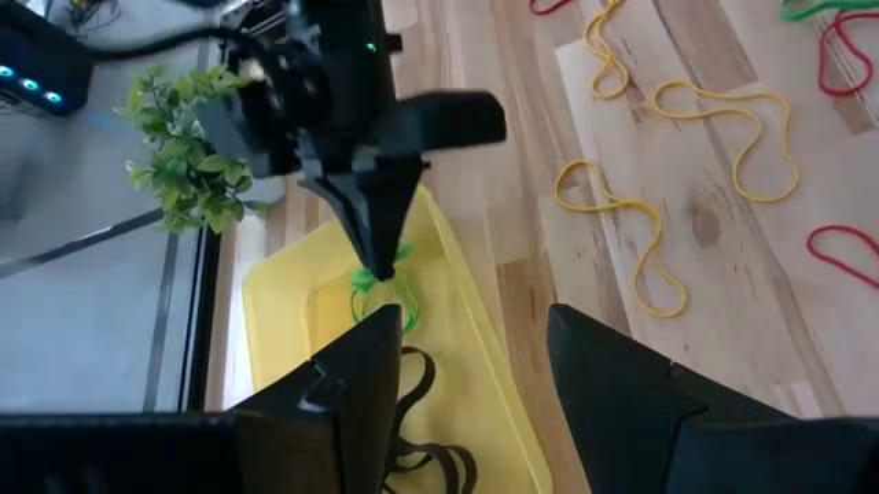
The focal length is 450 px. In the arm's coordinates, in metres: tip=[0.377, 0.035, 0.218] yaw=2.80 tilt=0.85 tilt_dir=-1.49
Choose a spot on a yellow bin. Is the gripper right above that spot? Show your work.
Yellow bin: pixel (471, 416)
Spot straight below the gripper: (605, 400)
Error right in the image ≈ -0.097 m
Error up in the image ≈ -0.008 m
Image right, in the arm's axes = (cos(yaw), sin(yaw)) = (cos(2.80), sin(2.80)) = (-0.942, 0.335)
Image up, in the arm's axes = (-sin(yaw), cos(yaw)) = (-0.335, -0.942)
Move = error right · image right + error up · image up = -0.097 · (-0.942, 0.335) + (-0.008) · (-0.335, -0.942) = (0.094, -0.025) m
Target = tip + move = (0.377, 0.035) + (0.094, -0.025) = (0.471, 0.010) m
Length of the move = √(0.094² + (-0.025)²) = 0.097 m
Lined up (within 0.02 m)? 0.097 ≥ 0.02, so no
